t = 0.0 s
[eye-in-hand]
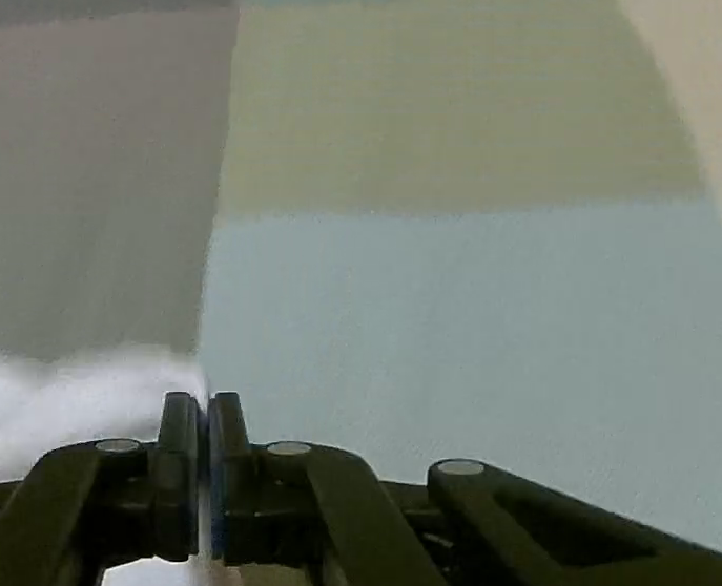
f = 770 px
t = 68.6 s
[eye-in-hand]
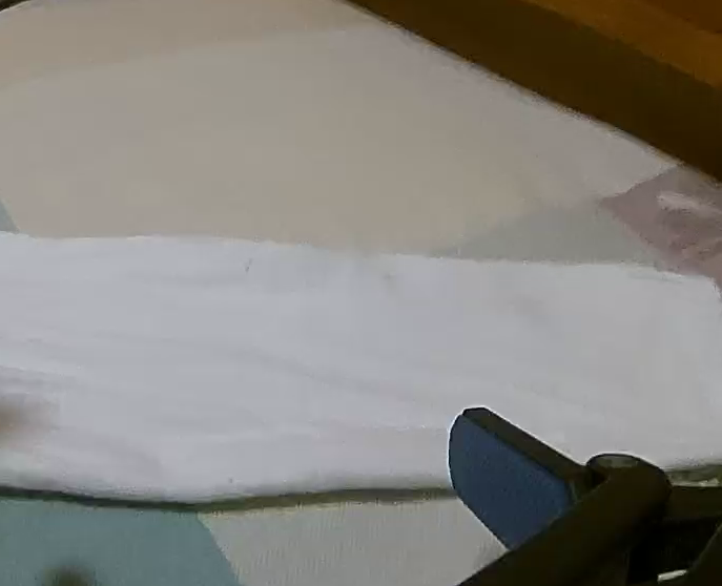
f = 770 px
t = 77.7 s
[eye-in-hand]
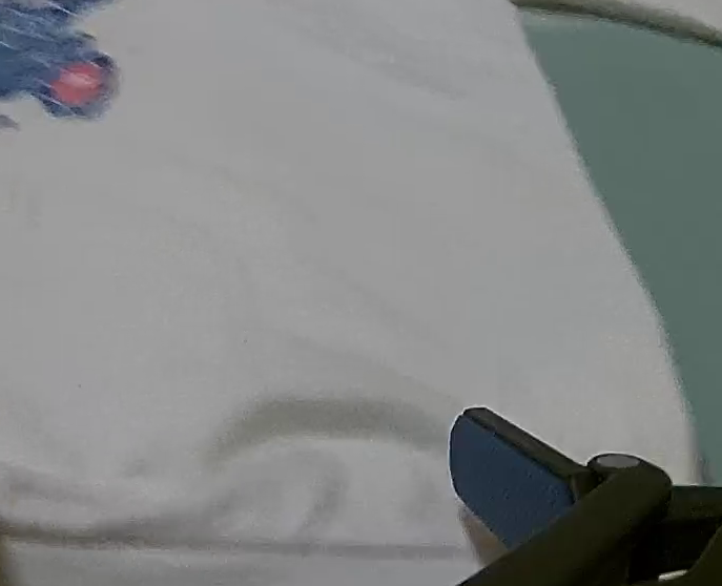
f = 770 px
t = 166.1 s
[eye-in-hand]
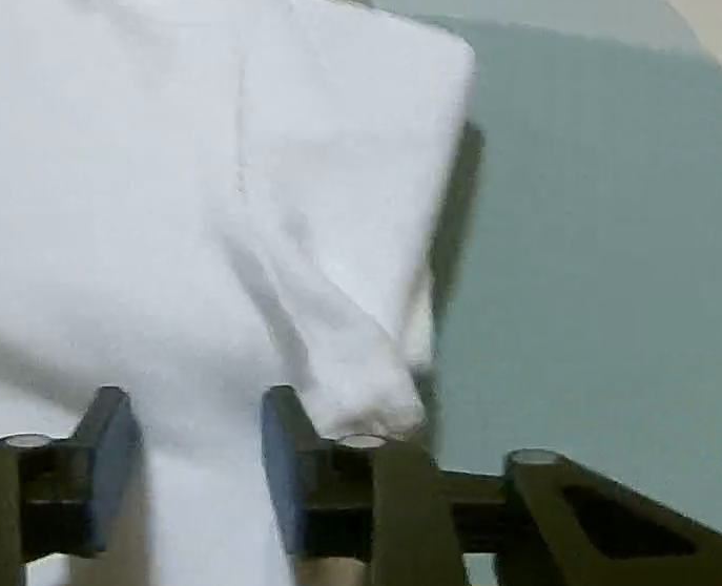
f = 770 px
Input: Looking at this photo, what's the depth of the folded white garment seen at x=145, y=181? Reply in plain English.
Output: The camera sees the folded white garment seen at x=145, y=181 at a depth of 7.6 inches.
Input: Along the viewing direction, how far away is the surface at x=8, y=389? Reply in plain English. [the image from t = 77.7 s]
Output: The surface at x=8, y=389 has a depth from the camera of 6.9 inches.
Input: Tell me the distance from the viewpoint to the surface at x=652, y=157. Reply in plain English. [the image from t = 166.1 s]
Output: The depth of the surface at x=652, y=157 is 11.0 inches.
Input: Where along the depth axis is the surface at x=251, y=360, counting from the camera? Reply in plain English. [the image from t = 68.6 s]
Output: The distance from the camera to the surface at x=251, y=360 comes out to 9.1 inches.
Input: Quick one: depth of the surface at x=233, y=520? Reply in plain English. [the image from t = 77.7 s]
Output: The camera sees the surface at x=233, y=520 at a depth of 6.2 inches.
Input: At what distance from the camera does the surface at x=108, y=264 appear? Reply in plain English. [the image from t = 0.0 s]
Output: The distance from the camera to the surface at x=108, y=264 is 8.9 inches.
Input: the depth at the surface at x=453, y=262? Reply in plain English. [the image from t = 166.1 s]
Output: The depth of the surface at x=453, y=262 is 8.9 inches.
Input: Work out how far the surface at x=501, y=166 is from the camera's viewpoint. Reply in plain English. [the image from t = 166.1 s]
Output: The surface at x=501, y=166 sits 10.2 inches from the camera.
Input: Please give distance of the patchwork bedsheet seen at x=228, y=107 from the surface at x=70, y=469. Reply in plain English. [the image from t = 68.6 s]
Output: The actual distance between the patchwork bedsheet seen at x=228, y=107 and the surface at x=70, y=469 is close to 9.8 inches.
